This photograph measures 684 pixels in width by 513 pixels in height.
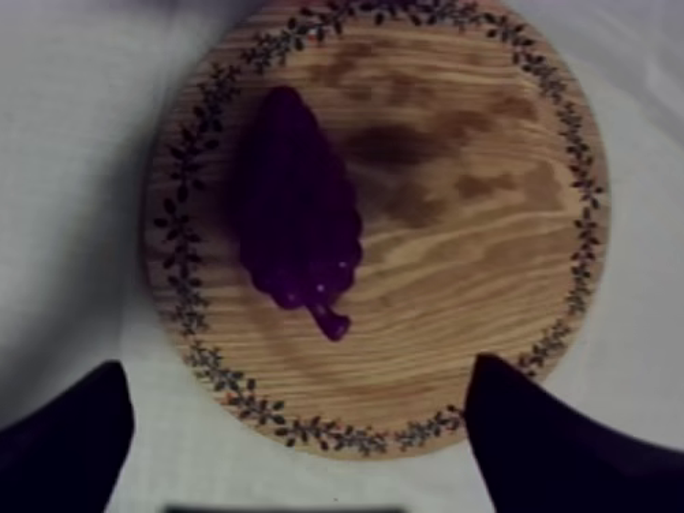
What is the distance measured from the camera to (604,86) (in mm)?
320

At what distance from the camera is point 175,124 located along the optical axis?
0.26 meters

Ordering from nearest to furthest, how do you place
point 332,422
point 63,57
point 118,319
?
point 63,57 < point 118,319 < point 332,422

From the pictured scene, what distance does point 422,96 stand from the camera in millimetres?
294

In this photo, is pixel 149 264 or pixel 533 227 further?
pixel 533 227

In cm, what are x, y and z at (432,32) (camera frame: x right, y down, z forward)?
(5.3, -12.9, 28.4)

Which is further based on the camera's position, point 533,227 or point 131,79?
point 533,227

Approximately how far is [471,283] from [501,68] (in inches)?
5.32

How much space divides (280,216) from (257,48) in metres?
0.09

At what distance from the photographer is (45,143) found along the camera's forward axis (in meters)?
0.25

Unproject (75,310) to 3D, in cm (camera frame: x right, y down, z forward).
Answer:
(-15.1, 3.1, 27.4)

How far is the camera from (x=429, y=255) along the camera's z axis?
318mm

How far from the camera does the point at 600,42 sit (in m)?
0.31

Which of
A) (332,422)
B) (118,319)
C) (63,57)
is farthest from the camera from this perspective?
(332,422)

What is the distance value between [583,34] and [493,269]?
0.564 feet

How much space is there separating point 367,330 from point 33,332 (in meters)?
0.20

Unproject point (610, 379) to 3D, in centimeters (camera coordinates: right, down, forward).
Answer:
(21.9, 10.0, 38.4)

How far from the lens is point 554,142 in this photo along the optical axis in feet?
1.04

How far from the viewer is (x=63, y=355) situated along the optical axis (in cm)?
27.8

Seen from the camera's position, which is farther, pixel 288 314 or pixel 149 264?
pixel 288 314

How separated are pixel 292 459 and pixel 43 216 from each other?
0.22 meters

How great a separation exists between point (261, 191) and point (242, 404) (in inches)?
5.16

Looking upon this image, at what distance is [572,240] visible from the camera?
336 mm
